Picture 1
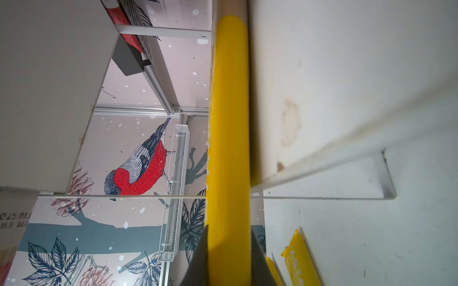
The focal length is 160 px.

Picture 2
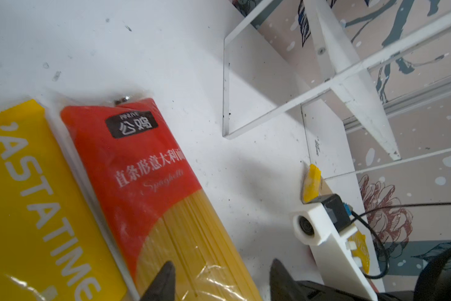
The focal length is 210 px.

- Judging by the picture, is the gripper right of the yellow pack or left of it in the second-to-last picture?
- left
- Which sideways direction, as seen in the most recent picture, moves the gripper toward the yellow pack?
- left
